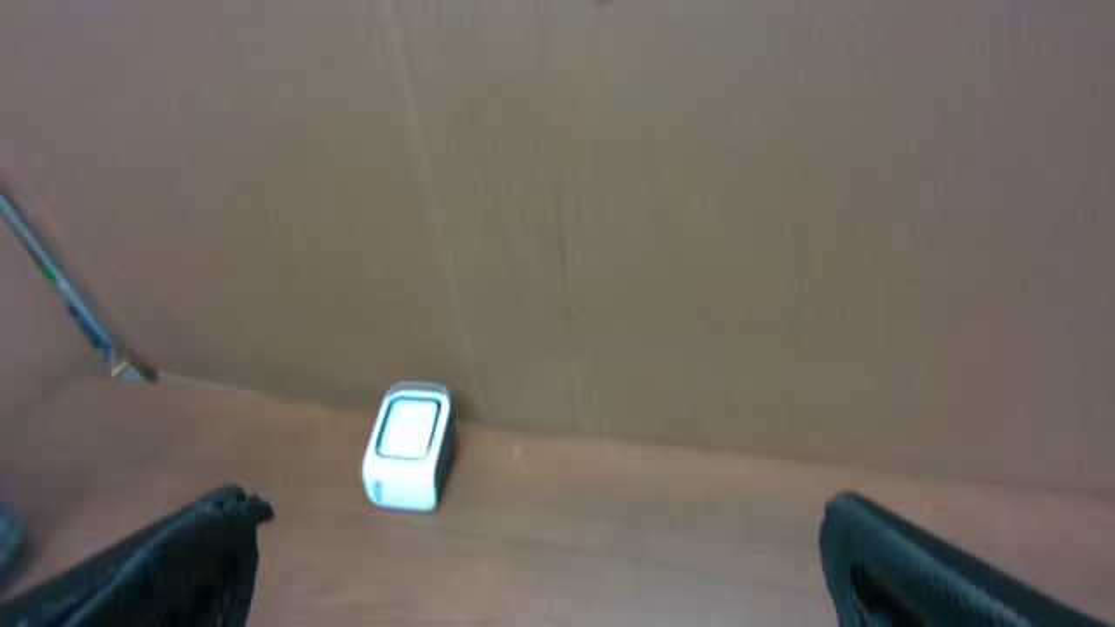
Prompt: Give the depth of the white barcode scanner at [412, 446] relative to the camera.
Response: 675 millimetres

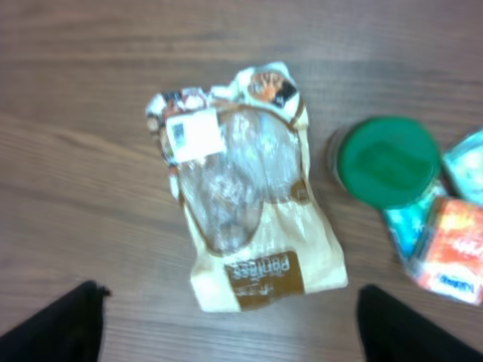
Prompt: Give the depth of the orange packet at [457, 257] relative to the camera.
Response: 260 millimetres

